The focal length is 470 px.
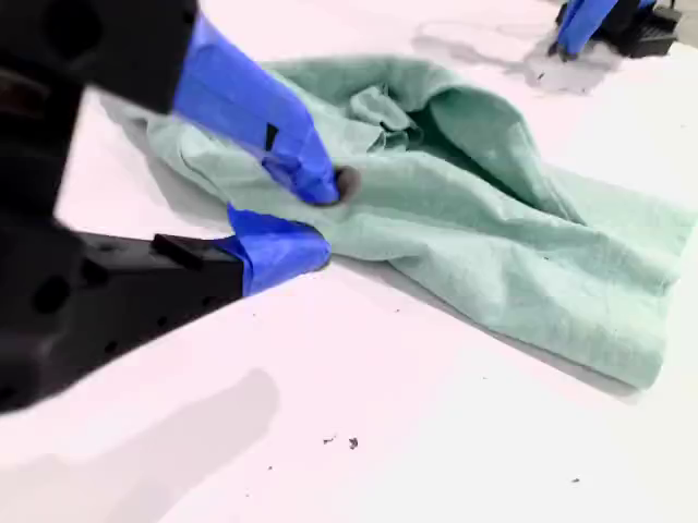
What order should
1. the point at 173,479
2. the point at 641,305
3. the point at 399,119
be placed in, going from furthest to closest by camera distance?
the point at 399,119 > the point at 641,305 > the point at 173,479

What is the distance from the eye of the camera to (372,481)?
125mm

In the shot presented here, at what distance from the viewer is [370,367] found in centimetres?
14.9

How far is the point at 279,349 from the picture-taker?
0.151 m

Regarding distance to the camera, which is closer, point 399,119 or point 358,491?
point 358,491

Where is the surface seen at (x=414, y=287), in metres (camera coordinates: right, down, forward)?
(0.016, 0.015, 0.176)

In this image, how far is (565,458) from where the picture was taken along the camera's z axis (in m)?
0.135

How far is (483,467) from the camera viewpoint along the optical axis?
13.0cm

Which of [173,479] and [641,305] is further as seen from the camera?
[641,305]

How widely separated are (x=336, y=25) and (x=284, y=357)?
325mm

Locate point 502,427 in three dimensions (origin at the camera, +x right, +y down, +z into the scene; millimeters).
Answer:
(38, 57, 139)

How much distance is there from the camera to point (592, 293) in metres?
0.167

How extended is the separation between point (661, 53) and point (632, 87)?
0.269ft

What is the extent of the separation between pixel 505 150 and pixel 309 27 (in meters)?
0.240

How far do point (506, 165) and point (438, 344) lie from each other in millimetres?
95

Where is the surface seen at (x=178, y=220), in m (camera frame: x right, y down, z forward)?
(-0.078, -0.014, 0.189)

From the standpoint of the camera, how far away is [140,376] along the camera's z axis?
0.459 ft

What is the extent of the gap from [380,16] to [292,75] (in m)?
0.202

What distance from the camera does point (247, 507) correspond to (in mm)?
117

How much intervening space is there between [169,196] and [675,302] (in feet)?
0.681

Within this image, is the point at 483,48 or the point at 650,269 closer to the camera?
the point at 650,269

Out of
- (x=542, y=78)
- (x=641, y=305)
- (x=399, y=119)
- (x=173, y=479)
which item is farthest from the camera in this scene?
(x=542, y=78)

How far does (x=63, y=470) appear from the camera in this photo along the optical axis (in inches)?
4.72
